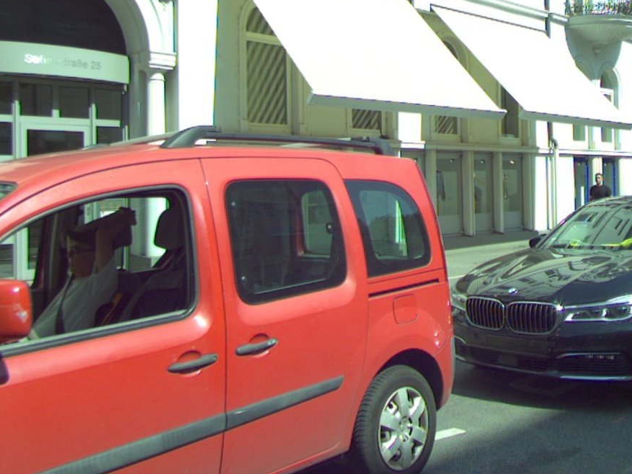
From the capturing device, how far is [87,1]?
1086 cm

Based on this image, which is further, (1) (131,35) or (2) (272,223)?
(1) (131,35)

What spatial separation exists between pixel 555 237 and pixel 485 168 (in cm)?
1021

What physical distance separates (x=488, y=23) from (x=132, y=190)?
14029mm

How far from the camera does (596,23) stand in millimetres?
17991

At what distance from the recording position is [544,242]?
6.75 meters

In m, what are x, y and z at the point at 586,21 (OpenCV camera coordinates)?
(7.02, -5.36, 17.79)

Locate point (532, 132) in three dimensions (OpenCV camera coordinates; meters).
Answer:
(5.35, -2.46, 17.23)

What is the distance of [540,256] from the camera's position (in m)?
5.89

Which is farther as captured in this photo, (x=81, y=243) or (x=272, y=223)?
(x=272, y=223)

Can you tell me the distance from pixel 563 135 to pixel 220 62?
1018cm

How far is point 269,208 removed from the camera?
5.22 metres

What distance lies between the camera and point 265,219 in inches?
204

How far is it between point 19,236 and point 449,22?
12.9m

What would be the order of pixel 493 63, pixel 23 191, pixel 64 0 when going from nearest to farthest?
pixel 23 191 → pixel 64 0 → pixel 493 63

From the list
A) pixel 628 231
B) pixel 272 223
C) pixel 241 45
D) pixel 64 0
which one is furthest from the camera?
pixel 241 45

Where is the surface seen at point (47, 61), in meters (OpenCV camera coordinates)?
(-3.73, -2.36, 10.00)

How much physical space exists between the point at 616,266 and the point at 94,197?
3.96m

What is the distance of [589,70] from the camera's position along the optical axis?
1891 centimetres

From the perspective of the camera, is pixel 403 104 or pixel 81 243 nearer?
pixel 81 243

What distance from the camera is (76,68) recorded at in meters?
10.2

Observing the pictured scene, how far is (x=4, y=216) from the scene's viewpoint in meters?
2.57

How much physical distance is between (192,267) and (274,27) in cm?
652
